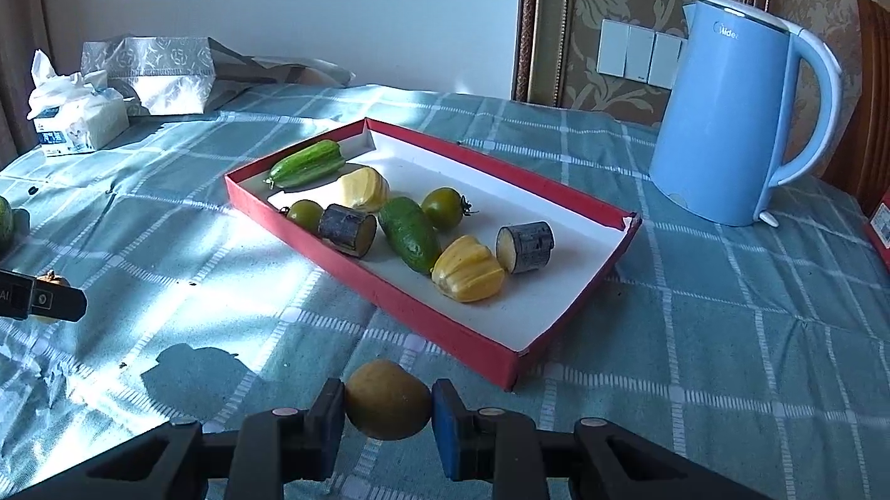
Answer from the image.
Suppose a gust pushed the smaller brown fruit at pixel (389, 404) rightward in the camera's view. Would that bring it nearer to the blue kettle side to side?
yes
Of the statements the blue kettle is nearer or the smaller brown fruit at pixel (389, 404) is nearer, regarding closeness to the lens, which one holds?
the smaller brown fruit is nearer
A speaker who always confuses left and right asks for 'the left one' of the smaller brown fruit at pixel (389, 404) and the blue kettle in this picture. Which do they actually want, the smaller brown fruit at pixel (389, 404) or the blue kettle?
the blue kettle
Would a stick that only spans the distance from the camera to the smaller brown fruit at pixel (389, 404) be long enough to touch the blue kettle from the camera?
no
